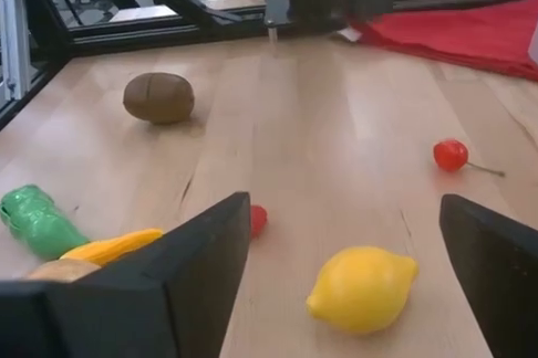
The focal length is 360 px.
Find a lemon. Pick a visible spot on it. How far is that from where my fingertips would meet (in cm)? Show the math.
Where the fingertips would meet: pixel (347, 217), depth: about 10.9 cm
Lemon: pixel (362, 290), depth: about 17.7 cm
Forward = object depth - fingertip depth = 17.7 - 10.9 = 6.8 cm
Right of the fingertips: about 1.4 cm
Down from the fingertips: about 4.7 cm
Straight-line distance = sqrt(forward^2 + right^2 + down^2) = sqrt(6.8^2 + 1.4^2 + 4.7^2) = 8.4 cm
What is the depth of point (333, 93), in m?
0.38
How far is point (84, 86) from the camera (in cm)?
44.4
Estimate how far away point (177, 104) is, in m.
0.35
